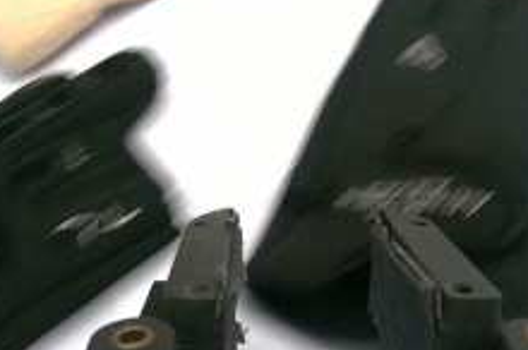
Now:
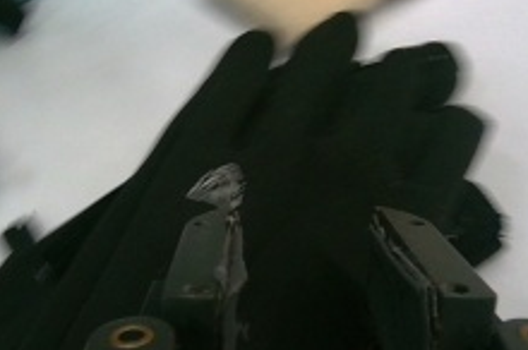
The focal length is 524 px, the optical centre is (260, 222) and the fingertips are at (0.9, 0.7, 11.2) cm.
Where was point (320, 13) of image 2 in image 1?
[32, 33]
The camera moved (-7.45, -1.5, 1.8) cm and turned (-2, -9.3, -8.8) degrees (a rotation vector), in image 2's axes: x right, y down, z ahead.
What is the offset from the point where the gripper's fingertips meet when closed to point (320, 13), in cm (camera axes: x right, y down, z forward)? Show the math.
Match in image 1: (32, 33)
Lens distortion: small
With the camera's turn undone = (32, 33) rotated by (2, 9.3, 8.8) degrees = (156, -3)
Shift in x = 156 - 320 = -164 px
Pixels from centre = 156 - 260 = -104 px
Depth = (focal length * move right - pixels from centre * move ahead) / shift = (524 * (-7.45) - (-104) * 1.8) / (-164) = (-3903.8 - (-187.2)) / (-164) = -3716.6 / (-164) = 22.7 cm
Right of the camera = (x - centre x) * depth / focal length = (320 - 260) * 22.7 / 524 = 2.6 cm
Down from the camera = (y - centre y) * depth / focal length = (13 - 222) * 22.7 / 524 = -9.1 cm
From the fingertips = (right, down, depth) - fingertips = (2.6, -9.1, 22.7) - (0.9, 0.7, 11.2) = (1.7, -9.8, 11.5) cm
Between the fingers? no
